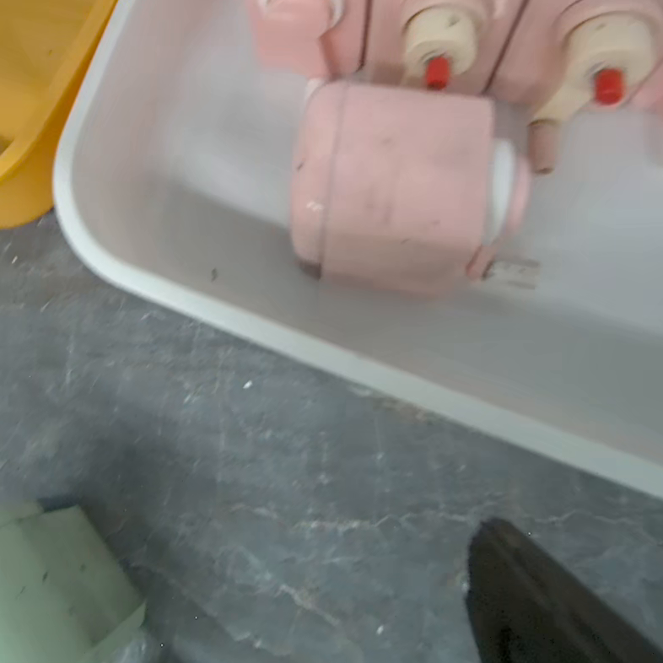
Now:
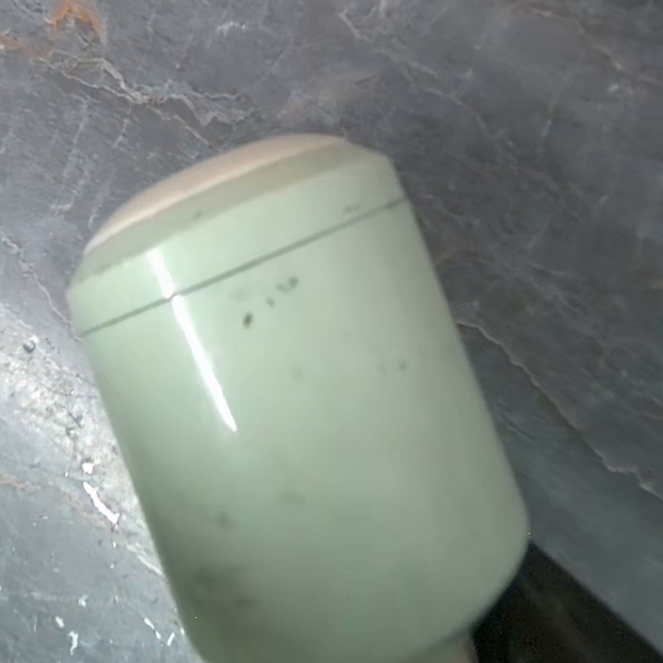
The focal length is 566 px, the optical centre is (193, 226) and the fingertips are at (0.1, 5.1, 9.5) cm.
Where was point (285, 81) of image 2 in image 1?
[22, 437]
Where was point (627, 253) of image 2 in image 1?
[214, 492]
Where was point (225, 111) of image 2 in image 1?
out of view
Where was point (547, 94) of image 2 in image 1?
[156, 410]
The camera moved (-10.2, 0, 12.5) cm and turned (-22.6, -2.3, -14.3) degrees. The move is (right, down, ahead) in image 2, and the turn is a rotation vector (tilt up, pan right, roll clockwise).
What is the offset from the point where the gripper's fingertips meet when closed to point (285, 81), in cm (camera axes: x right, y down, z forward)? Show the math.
In image 1: (22, 437)
Lens distortion: small
Corrected for the turn = (22, 437) rotated by (22.6, 2.3, 14.3) degrees = (37, 164)
Parallax in x = 37 - 285 = -248 px
Pixels from centre = 37 - 193 = -156 px
Depth = (focal length × move right - pixels from centre × move ahead) / parallax = (566 × (-10.2) - (-156) × 12.5) / (-248) = (-5773.2 - (-1950)) / (-248) = -3823.2 / (-248) = 15.4 cm
Right of the camera ≈ 2.5 cm
Down from the camera ≈ -3.7 cm
From the fingertips = (right, down, depth) - fingertips = (2.5, -3.7, 15.4) - (0.1, 5.1, 9.5) = (2.4, -8.8, 5.9) cm
Between the fingers? no
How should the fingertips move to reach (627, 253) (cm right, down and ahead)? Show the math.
In image 1: (214, 492)
Lens distortion: small
Corrected for the turn = (214, 492) rotated by (22.6, 2.3, 14.3) degrees = (200, 254)
Parallax in x = 200 - 627 = -427 px
Pixels from centre = 200 - 193 = 7 px
Depth = (focal length × move right - pixels from centre × move ahead) / parallax = (566 × (-10.2) - 7 × 12.5) / (-427) = (-5773.2 - 87.5) / (-427) = -5860.7 / (-427) = 13.7 cm
Right of the camera = (x - centre x) × depth / focal length = (627 - 193) × 13.7 / 566 = 10.5 cm
Down from the camera = (y - centre y) × depth / focal length = (253 - 226) × 13.7 / 566 = 0.7 cm
From the fingertips = (right, down, depth) - fingertips = (10.5, 0.7, 13.7) - (0.1, 5.1, 9.5) = (10.4, -4.4, 4.2) cm
Between the fingers? no
